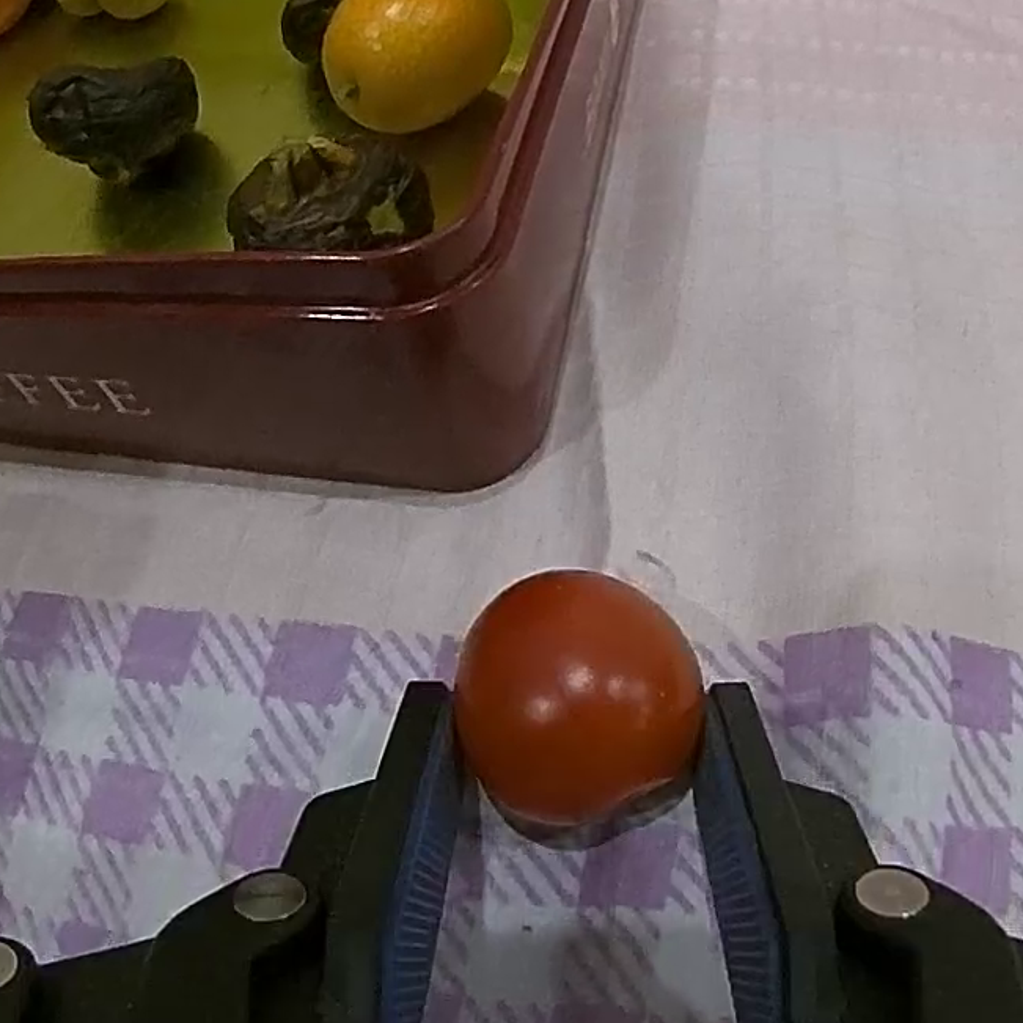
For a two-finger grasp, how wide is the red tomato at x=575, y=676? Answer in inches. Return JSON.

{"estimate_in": 1.2}

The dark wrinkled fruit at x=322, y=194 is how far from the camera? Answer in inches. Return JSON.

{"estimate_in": 6.3}

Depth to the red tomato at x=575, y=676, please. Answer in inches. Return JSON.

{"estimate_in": 4.3}

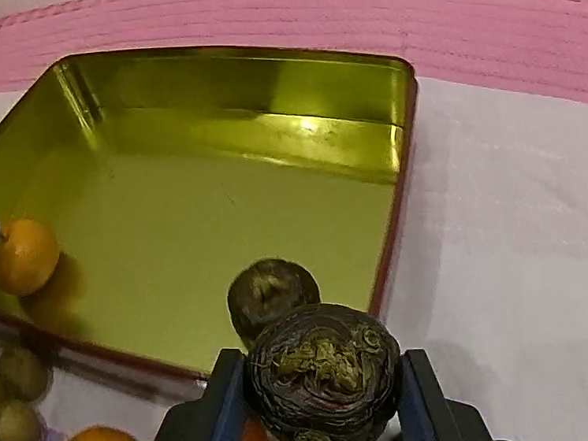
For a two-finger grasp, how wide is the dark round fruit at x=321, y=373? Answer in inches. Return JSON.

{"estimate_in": 1.5}

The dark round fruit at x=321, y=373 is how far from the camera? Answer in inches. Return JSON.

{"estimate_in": 4.1}

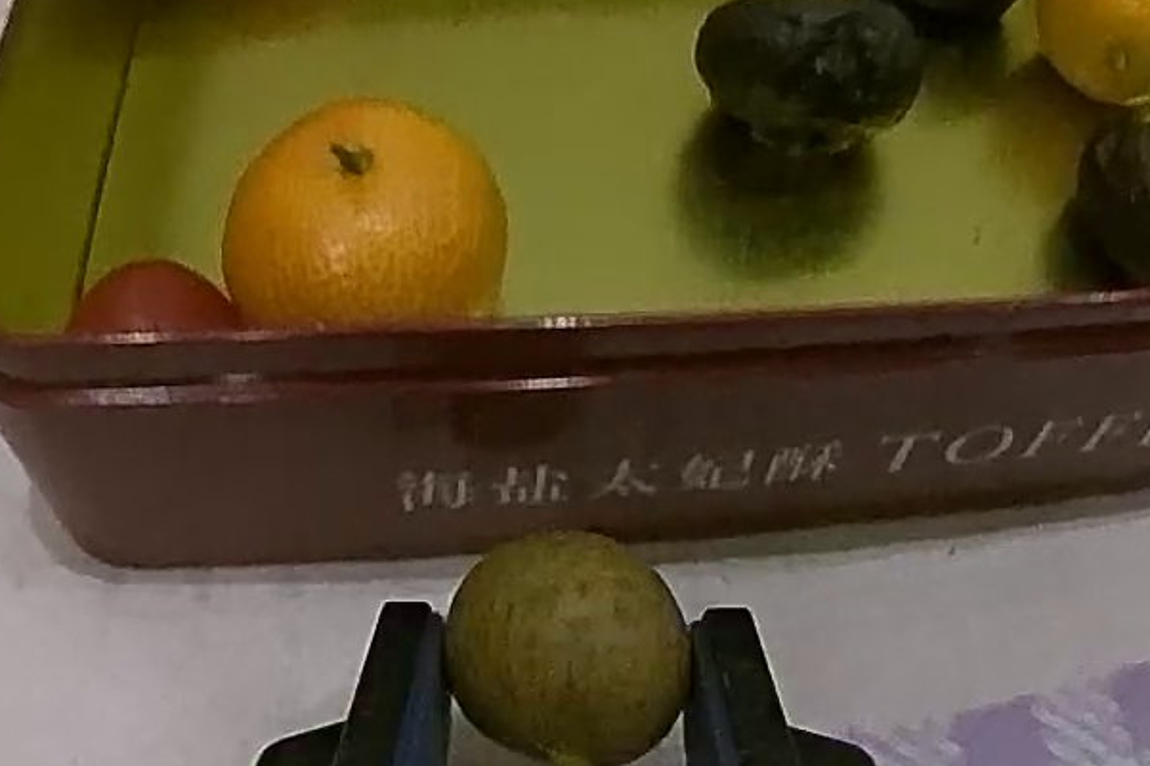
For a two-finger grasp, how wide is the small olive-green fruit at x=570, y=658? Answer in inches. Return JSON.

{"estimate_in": 1.0}

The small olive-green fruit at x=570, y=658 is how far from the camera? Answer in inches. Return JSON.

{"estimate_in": 4.3}

